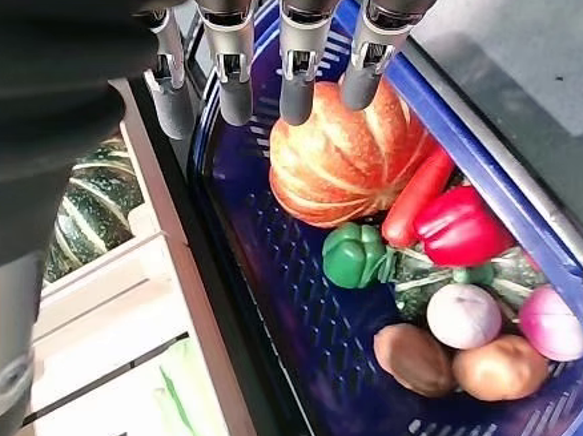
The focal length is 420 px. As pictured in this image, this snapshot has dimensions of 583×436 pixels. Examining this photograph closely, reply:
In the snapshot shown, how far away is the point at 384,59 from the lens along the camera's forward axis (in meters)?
0.150

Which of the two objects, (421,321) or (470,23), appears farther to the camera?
(470,23)

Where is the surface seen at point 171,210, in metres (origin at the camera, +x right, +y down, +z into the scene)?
(-0.142, -0.008, 0.486)

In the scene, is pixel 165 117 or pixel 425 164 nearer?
pixel 165 117

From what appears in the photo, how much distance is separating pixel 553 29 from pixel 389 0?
0.599 meters

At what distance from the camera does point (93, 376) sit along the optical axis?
22.00 inches

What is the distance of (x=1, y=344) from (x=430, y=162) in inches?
18.63

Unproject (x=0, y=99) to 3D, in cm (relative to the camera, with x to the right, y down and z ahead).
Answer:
(-3.4, -1.4, 4.8)

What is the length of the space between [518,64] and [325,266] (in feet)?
1.274

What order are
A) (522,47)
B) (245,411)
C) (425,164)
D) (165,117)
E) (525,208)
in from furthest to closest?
1. (522,47)
2. (425,164)
3. (245,411)
4. (525,208)
5. (165,117)

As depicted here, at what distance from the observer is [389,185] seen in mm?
502

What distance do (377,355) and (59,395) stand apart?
42.3cm

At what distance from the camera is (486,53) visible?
634 mm

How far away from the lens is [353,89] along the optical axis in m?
0.165

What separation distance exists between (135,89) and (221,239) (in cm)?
25.4

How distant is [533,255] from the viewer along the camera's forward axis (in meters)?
0.276

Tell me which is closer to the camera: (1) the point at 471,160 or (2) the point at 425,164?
(1) the point at 471,160

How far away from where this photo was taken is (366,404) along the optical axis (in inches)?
18.40

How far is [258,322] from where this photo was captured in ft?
1.522

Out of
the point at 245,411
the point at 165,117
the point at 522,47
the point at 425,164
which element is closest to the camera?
the point at 165,117

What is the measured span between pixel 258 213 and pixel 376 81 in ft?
1.360

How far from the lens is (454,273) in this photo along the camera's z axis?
47.9cm

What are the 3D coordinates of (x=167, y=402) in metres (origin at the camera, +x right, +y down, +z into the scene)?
(-0.143, 0.211, 0.478)
